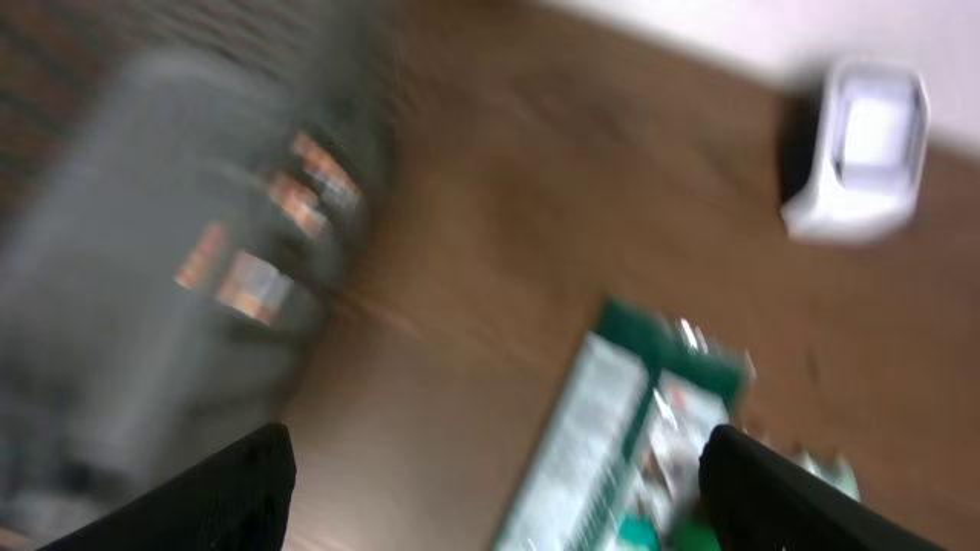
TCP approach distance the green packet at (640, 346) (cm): 28.8
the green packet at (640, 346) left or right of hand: right
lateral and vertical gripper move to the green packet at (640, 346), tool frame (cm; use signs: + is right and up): [12.6, -17.0]
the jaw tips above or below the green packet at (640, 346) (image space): below
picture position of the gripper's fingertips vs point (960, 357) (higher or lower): lower
